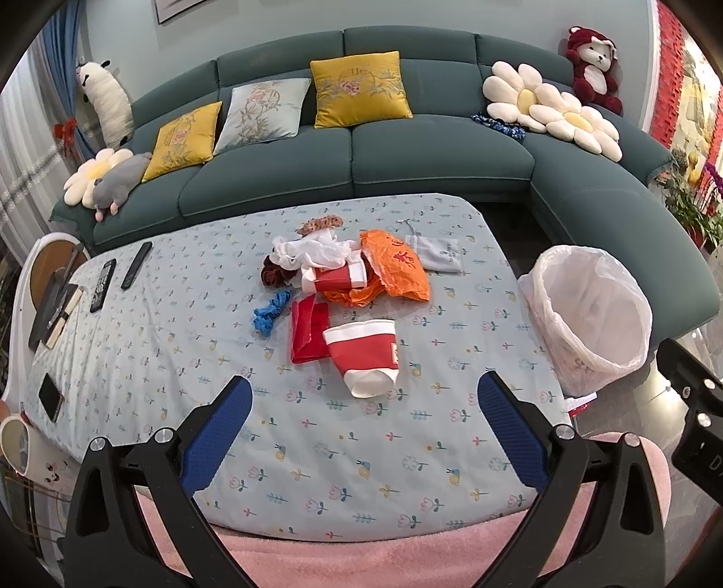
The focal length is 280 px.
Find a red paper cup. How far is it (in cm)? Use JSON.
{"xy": [362, 350], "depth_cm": 31.6}
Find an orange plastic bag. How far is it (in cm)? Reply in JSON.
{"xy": [397, 266], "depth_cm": 38.2}
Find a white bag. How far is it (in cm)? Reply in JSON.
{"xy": [591, 311], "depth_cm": 42.2}
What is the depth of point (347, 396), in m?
0.313
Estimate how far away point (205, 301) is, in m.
0.429
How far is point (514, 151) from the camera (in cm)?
84.2
